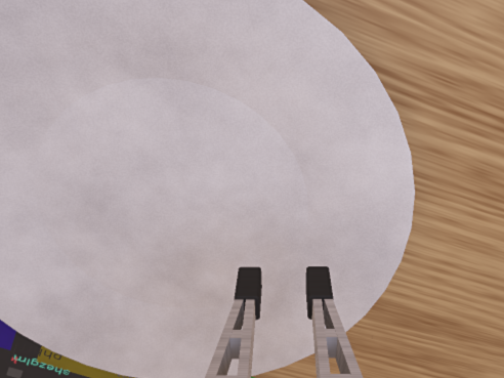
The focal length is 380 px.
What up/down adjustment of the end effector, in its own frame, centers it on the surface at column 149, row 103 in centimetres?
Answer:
Up by 4.3cm.
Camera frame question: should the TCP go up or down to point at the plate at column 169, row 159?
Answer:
Up.
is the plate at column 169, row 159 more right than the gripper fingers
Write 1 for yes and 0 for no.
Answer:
0
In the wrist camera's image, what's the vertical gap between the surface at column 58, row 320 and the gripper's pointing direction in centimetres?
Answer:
Down by 9.0cm.
